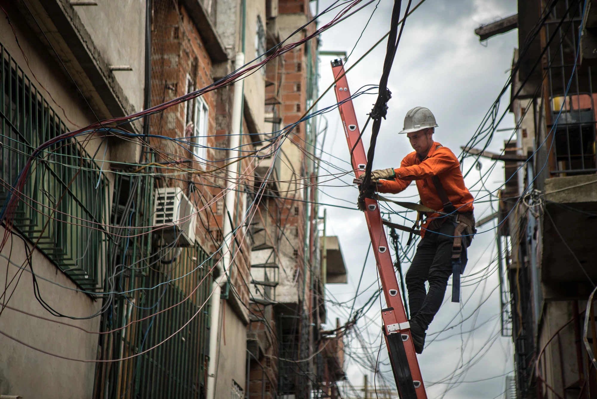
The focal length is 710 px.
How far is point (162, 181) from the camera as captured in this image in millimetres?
10031

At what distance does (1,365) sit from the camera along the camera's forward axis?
5828 mm

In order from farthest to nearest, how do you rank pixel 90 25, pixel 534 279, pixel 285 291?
pixel 285 291 → pixel 534 279 → pixel 90 25

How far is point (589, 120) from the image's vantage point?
1130cm

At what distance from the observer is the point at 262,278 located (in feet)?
62.5

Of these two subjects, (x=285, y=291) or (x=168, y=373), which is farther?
(x=285, y=291)

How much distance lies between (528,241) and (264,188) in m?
11.3

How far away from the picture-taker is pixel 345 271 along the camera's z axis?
94.9ft

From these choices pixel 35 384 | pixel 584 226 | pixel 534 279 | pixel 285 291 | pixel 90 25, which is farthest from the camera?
pixel 285 291

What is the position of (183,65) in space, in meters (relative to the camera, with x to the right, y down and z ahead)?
(-1.82, -2.12, 11.29)

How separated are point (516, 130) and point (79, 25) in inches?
180

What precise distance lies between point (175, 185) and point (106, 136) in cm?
213

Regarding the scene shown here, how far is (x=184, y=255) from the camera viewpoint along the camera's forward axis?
10516 millimetres

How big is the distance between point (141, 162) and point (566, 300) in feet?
23.2

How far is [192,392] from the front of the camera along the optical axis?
35.5 feet

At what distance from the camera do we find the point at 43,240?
6.78 m

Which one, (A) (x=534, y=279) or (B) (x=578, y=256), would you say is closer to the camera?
(B) (x=578, y=256)

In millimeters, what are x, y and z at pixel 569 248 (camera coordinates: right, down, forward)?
(3820, 685, 10086)

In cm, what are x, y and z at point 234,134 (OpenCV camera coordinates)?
(-62, -62, 688)

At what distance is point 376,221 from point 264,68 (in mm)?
13171

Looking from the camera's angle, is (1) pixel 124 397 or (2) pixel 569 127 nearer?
(1) pixel 124 397

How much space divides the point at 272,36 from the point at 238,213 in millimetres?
6963

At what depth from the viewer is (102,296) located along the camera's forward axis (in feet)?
26.6
